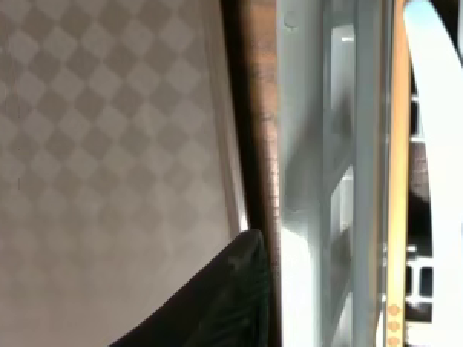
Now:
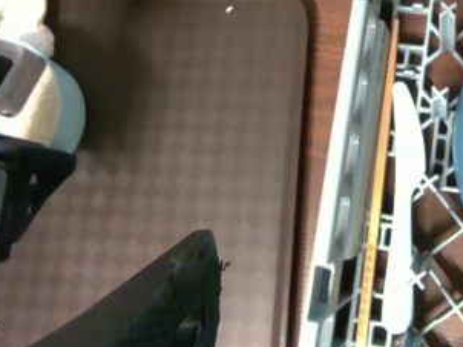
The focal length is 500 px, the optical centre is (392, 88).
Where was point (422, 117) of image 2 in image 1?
out of view
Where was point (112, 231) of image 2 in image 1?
out of view
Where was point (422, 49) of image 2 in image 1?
out of view
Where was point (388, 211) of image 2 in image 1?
[421, 235]
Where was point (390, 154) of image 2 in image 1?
[414, 139]
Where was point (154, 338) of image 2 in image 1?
on the gripper
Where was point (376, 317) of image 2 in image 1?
out of view
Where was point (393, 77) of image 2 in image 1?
out of view
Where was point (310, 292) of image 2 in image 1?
out of view
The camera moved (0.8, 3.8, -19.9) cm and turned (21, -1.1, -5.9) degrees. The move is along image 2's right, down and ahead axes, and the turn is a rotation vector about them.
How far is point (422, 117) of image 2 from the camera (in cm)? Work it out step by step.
Match in image 1: out of view, so can't triangulate
Depth by eye: about 37.8 cm
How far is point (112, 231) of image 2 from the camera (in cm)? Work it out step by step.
Match in image 1: out of view, so can't triangulate
Depth by eye: about 39.2 cm
